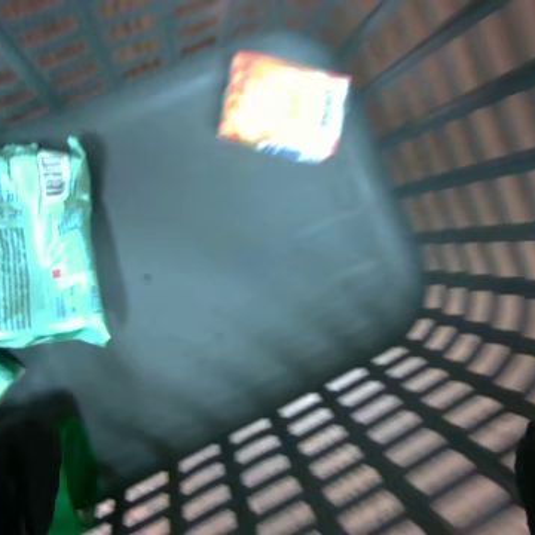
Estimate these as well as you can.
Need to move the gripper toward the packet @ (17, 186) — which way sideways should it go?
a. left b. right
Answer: a
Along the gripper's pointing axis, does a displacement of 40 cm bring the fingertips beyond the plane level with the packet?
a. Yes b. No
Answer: a
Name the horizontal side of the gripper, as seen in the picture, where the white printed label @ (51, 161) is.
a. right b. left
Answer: b
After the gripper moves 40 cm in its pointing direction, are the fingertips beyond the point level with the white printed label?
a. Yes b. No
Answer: a
